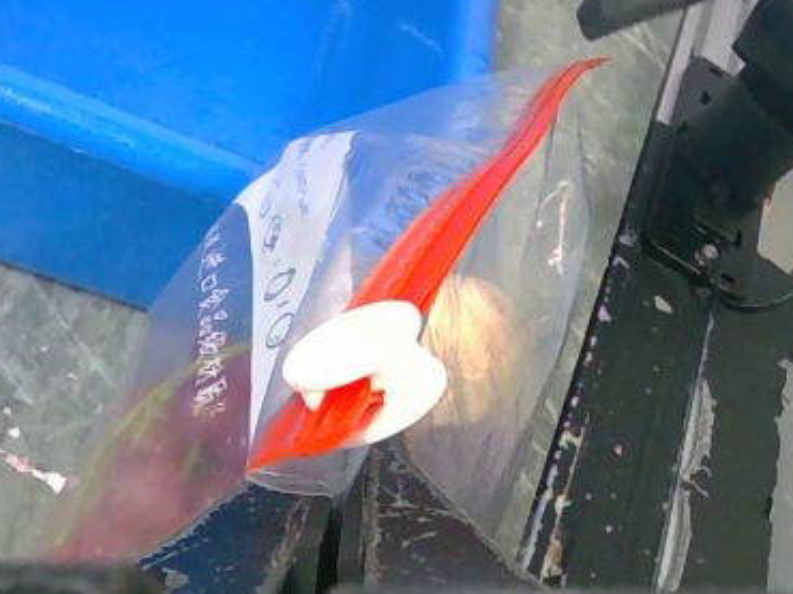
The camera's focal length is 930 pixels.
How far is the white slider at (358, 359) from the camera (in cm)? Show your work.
Physical size ≈ 1.4 cm
Edges: (338, 318), (395, 433)
Size in pixels = √((395 - 338)² + (433 - 318)²) = 128 px
Depth = focal length × physical size / size in pixels = 930 × 1.4 / 128 = 10.2 cm
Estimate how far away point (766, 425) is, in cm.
47.3
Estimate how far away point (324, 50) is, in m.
0.498
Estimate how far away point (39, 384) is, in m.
0.343
